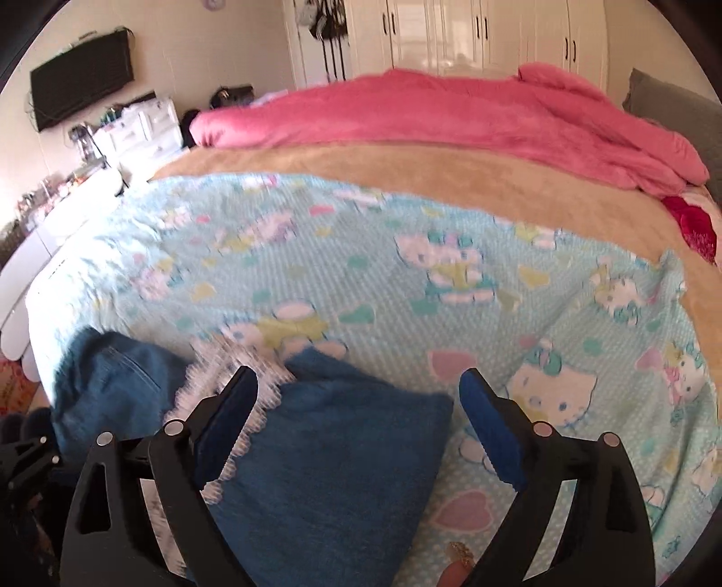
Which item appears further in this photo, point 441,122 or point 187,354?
point 441,122

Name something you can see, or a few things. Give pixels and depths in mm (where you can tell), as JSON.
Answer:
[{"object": "heaped pink duvet", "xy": [451, 118], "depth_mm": 519}, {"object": "dark tv", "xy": [81, 86]}, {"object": "light blue cartoon-cat sheet", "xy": [406, 280], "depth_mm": 258}, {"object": "pants", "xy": [334, 460], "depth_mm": 132}, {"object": "tan blanket", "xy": [406, 166], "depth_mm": 455}]

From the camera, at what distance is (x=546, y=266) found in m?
0.253

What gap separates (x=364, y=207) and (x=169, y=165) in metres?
0.880

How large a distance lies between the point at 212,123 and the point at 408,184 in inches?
30.00

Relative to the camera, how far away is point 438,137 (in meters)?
0.544

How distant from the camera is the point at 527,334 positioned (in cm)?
20.3

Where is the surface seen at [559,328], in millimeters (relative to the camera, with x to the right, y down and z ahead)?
(179, 27, 198)

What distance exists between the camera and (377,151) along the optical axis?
1.735ft

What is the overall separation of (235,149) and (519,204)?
2.563 feet

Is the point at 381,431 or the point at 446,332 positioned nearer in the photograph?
the point at 381,431

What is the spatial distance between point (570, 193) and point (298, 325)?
21.05 inches

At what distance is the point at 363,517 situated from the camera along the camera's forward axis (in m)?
0.109

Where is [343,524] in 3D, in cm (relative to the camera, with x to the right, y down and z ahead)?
(-0.7, 11.6, 10.7)

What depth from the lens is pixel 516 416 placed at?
0.071 metres

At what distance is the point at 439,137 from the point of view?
0.543m

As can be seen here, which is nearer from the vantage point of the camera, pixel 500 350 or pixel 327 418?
pixel 327 418

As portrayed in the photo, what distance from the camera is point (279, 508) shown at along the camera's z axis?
114 mm
